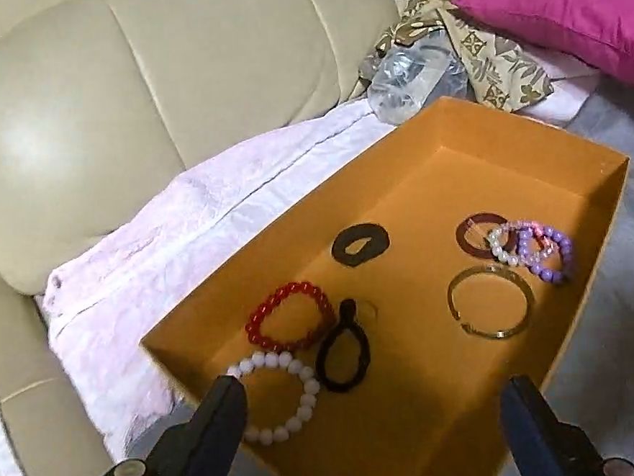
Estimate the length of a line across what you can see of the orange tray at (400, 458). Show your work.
Real size ~ 20.8 cm
Edge pixels: (274, 222), (545, 378)
Apparent size = sqrt((545 - 274)**2 + (378 - 222)**2) = 313 px
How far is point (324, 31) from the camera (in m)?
0.513
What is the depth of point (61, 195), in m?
0.346
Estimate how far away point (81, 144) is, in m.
0.346
